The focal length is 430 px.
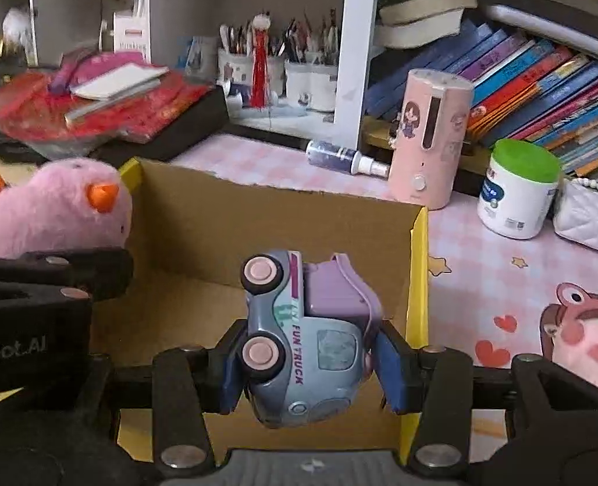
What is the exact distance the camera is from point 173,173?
0.348 metres

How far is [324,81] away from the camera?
0.770 meters

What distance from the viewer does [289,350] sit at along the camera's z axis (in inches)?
4.68

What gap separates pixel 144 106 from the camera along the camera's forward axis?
607 mm

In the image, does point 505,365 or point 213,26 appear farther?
point 213,26

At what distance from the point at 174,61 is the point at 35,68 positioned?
35.3cm

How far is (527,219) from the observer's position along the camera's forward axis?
0.480m

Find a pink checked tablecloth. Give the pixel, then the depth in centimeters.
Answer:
[494,284], 43.2 centimeters

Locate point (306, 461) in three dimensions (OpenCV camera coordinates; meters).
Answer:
(0.001, 0.032, 0.058)

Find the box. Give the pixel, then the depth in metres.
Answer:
[267, 213], 0.362 metres

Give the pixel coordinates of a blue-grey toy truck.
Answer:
[302,341]

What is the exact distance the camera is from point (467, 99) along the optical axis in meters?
0.468

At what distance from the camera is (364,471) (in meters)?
0.055

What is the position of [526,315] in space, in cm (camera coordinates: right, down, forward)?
(23.0, 7.5, 39.4)

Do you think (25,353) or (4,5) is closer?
(25,353)

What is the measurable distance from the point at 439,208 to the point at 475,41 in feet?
0.870

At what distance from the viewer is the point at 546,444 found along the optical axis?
2.15 inches

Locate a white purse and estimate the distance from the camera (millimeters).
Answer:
(597,216), 465 millimeters

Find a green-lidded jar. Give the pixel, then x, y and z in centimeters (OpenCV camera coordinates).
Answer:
(522, 190), at (26.4, -6.1, 46.4)

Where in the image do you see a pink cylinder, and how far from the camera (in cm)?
(430, 138), 48.6 cm

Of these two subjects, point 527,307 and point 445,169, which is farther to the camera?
point 445,169

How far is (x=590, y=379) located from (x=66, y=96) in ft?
2.636

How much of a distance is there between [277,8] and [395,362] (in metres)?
0.916
